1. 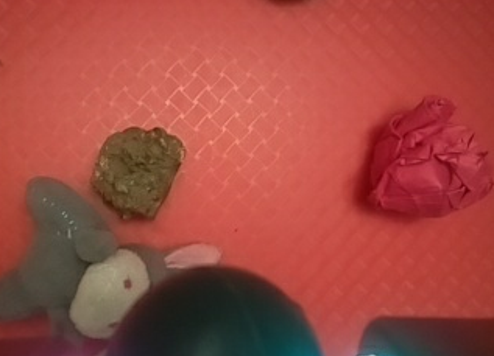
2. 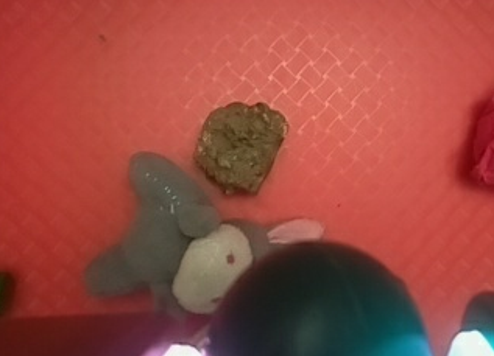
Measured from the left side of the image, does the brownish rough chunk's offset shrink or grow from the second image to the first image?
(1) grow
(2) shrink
2
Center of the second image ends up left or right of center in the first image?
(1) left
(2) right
1
